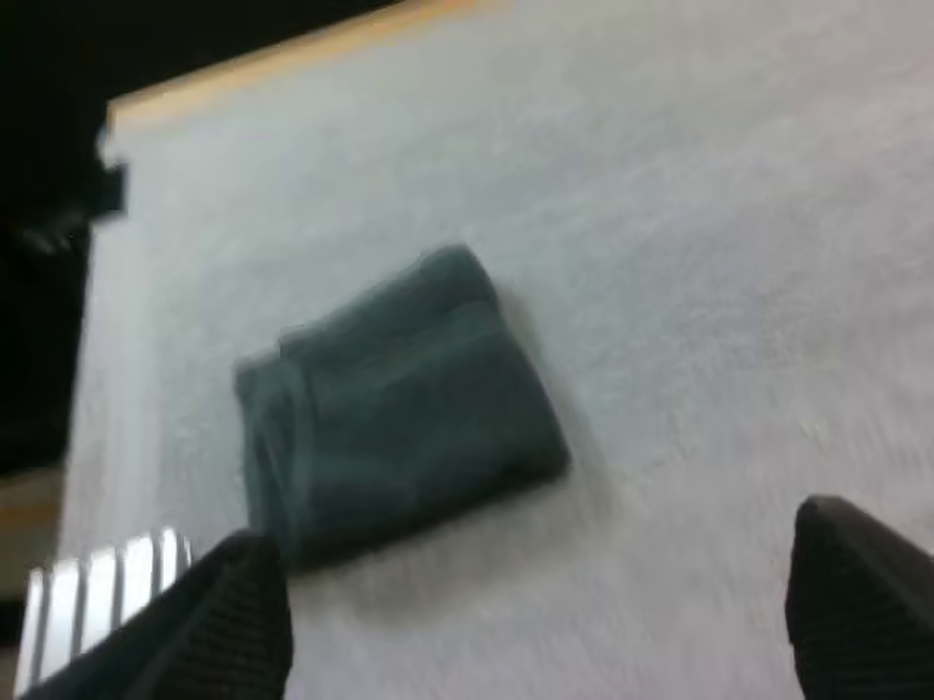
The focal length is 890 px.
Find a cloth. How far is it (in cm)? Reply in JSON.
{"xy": [397, 414], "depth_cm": 42.9}
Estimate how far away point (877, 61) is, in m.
0.544
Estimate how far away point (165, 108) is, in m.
0.751
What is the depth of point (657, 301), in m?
0.476
